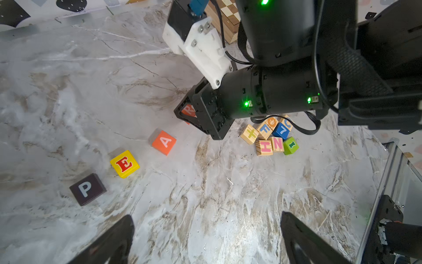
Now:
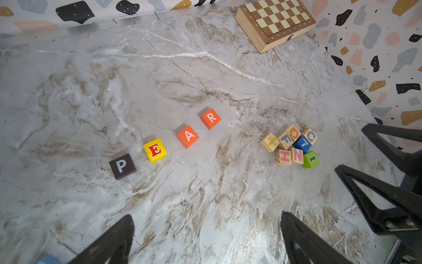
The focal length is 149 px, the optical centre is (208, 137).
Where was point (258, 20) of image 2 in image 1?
[222, 9]
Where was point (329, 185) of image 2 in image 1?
[310, 167]
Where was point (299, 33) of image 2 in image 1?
hidden
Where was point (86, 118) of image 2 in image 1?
[34, 139]
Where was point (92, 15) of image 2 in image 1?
[27, 15]
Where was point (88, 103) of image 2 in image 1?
[34, 122]
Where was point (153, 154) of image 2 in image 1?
[123, 169]
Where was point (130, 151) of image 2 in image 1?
[95, 170]
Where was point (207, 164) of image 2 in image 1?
[187, 168]
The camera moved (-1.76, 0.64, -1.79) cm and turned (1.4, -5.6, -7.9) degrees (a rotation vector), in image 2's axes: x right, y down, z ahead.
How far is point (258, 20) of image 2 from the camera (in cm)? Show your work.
Same point in image 1: (222, 9)
Lens distortion: small, but non-square pixels can throw off triangulation
Estimated depth ≈ 38.6 cm
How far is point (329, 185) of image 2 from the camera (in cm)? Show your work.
Same point in image 1: (310, 167)
Lens distortion: small
Corrected for the turn = (310, 167) rotated by (-1.4, 5.6, 7.9) degrees = (328, 189)
Parallax in y = 189 - 185 = 4 px, too small to triangulate
Estimated depth ≈ 34.7 cm
